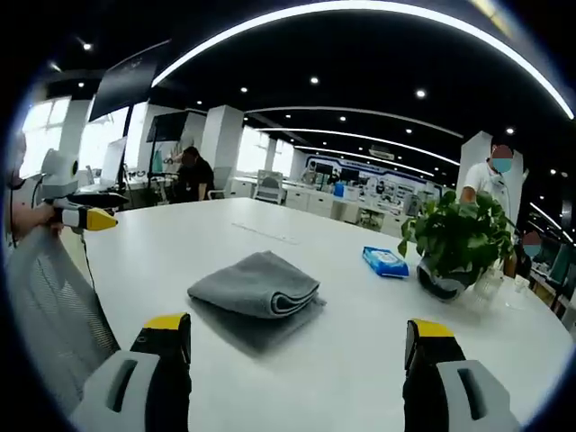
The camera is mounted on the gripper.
(1) Not the pixel distance, the real one: how far is the spot at x=422, y=309 from the spot at x=226, y=253? Answer in millimetres.
Solution: 511 millimetres
(2) I'm wondering how far the spot at x=301, y=201 is from the spot at x=421, y=220. Answer in millimetres.
Solution: 2497 millimetres
(3) Estimate depth: the spot at x=422, y=309. Answer in millimetres.
Solution: 344 millimetres
(4) How far back from the lens is the spot at x=421, y=220? Answer in millimetres.
Solution: 501 millimetres
(5) Tell me how much more distant the spot at x=301, y=201 is than the spot at x=175, y=252. Answer in millimetres.
Solution: 2535 millimetres
(6) From where this photo was taken, how far away is the spot at x=135, y=230? Answer in millimetres.
Solution: 457 millimetres
